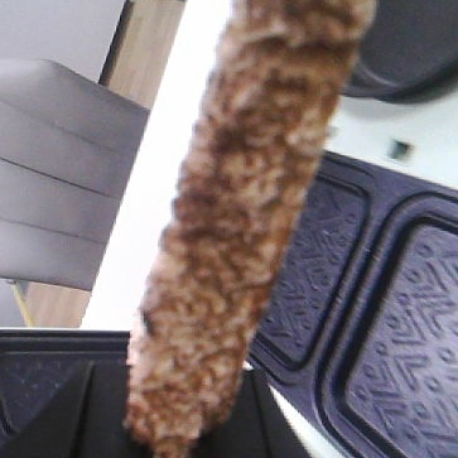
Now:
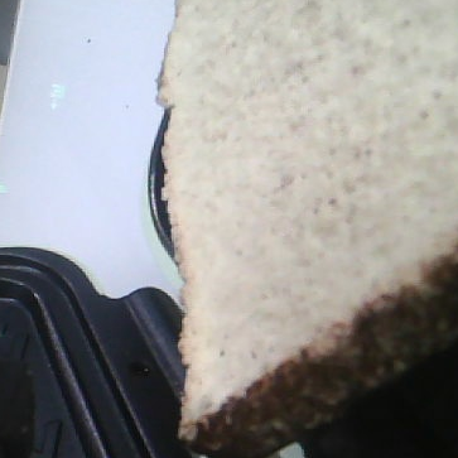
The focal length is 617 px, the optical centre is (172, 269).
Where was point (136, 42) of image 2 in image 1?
hidden
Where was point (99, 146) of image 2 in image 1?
hidden
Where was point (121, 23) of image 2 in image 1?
hidden
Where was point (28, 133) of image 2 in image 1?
[109, 309]
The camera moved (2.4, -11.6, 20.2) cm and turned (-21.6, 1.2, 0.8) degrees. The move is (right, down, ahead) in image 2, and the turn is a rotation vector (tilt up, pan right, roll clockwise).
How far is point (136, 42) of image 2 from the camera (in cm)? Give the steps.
Same point in image 1: hidden, so can't triangulate
Depth by eye: about 34.4 cm
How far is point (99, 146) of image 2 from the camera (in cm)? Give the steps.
Same point in image 1: hidden, so can't triangulate
Depth by eye: about 38.9 cm
